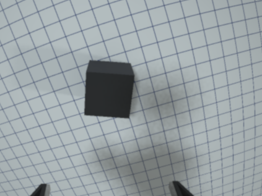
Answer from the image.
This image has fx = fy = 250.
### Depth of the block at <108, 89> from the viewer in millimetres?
234 millimeters

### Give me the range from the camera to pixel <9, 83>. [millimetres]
268 millimeters

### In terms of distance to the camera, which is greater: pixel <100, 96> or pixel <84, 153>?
pixel <84, 153>

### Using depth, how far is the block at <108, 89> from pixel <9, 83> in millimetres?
125 millimeters

